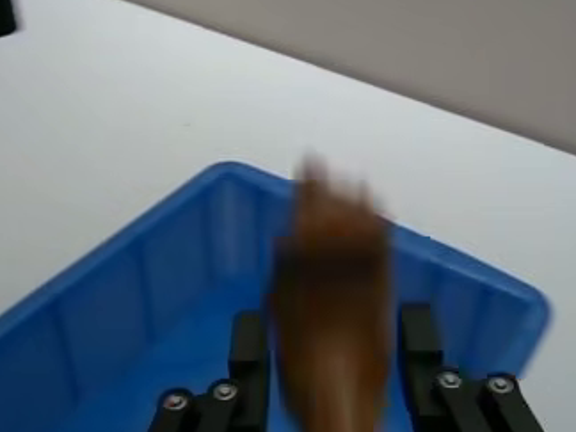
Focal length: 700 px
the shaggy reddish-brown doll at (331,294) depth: 166mm
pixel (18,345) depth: 284mm
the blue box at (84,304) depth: 307mm
